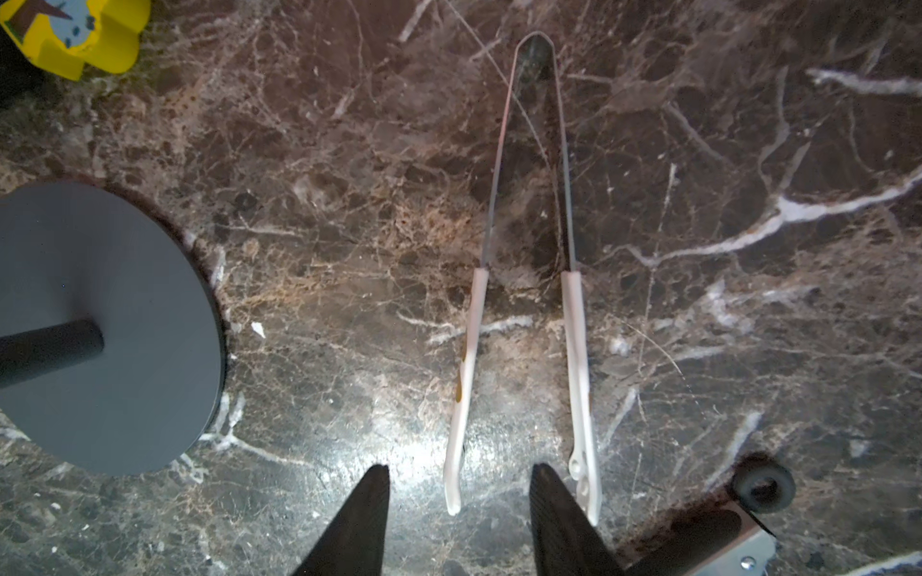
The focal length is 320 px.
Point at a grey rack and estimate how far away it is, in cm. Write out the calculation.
Location: (99, 399)
Edges: (113, 193), (113, 475)
Size in pixels = 475 − 193 = 282 px
Actual size ≈ 14.0 cm
Depth = focal length × actual size ÷ size in pixels = 320 × 14.0 ÷ 282 = 15.9 cm
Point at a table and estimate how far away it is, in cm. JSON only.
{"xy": [299, 198], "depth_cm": 14.5}
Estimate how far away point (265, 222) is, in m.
0.148
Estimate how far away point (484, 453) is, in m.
0.158
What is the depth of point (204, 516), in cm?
17.8
